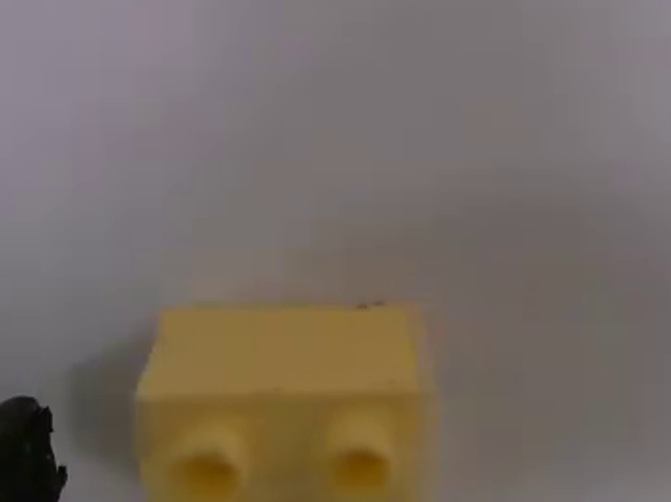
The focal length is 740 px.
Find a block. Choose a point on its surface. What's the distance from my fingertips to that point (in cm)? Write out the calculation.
Where the fingertips would meet: pixel (409, 436), depth ≈ 9.5 cm
Block: pixel (282, 420), depth ≈ 7.8 cm
Forward = object depth - fingertip depth = 7.8 - 9.5 = -1.7 cm
Right of the fingertips ≈ -1.4 cm
Down from the fingertips ≈ -0.8 cm
Distance = √(forward² + right² + down²) = √((-1.7)² + (-1.4)² + (-0.8)²) = 2.3 cm
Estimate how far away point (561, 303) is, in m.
0.101
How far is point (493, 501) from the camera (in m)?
0.112
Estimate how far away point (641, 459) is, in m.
0.112
